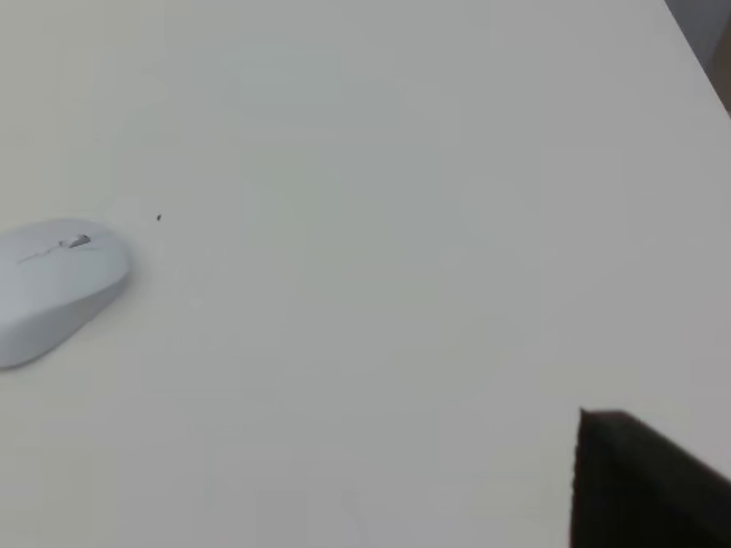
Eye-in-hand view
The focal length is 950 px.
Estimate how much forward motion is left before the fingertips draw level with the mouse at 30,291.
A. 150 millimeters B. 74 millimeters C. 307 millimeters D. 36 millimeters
C
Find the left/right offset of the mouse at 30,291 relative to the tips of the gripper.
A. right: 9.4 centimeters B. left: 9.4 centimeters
B
